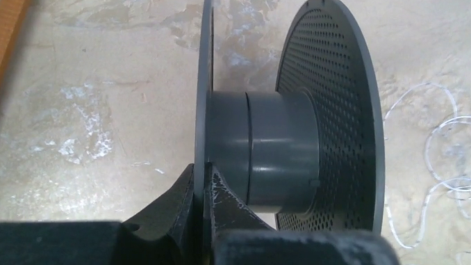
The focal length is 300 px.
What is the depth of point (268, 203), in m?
0.165
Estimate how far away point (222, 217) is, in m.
0.080
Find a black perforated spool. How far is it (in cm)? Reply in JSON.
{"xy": [324, 66], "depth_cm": 15.3}
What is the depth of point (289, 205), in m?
0.166
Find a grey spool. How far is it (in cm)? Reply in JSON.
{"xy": [290, 140], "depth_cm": 15.6}
